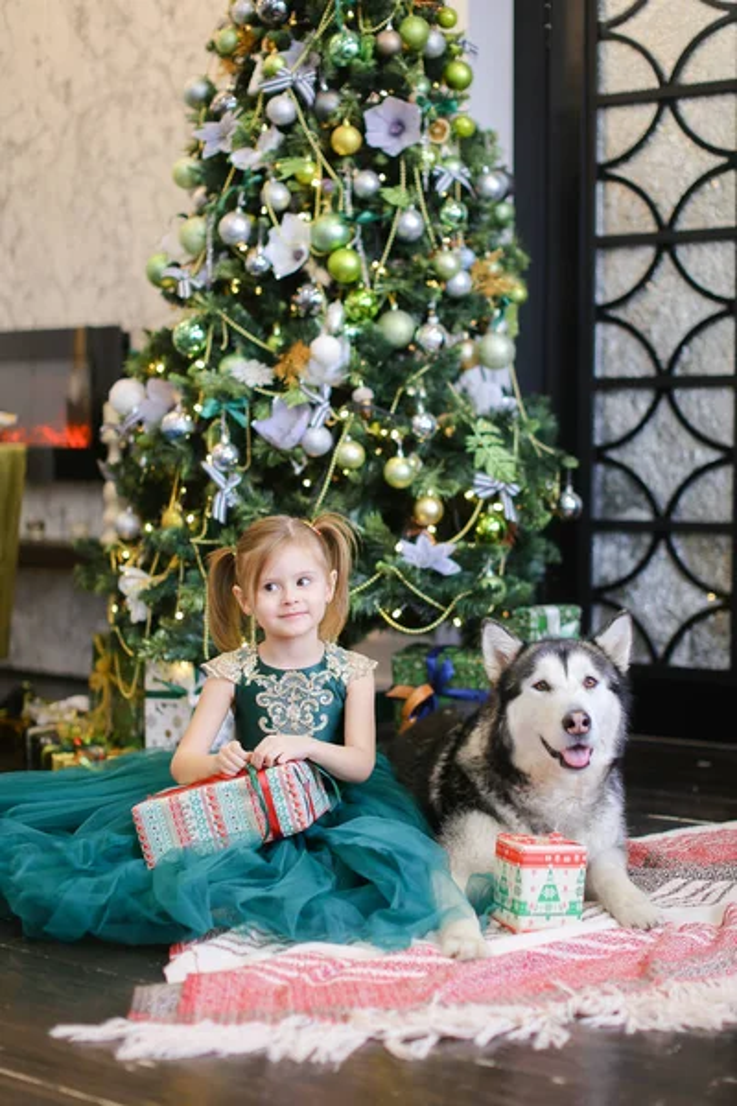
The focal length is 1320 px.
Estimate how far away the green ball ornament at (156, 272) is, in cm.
366.6
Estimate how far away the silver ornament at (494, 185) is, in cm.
372.1
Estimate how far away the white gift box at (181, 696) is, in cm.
366.8
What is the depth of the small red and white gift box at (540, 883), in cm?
224.6
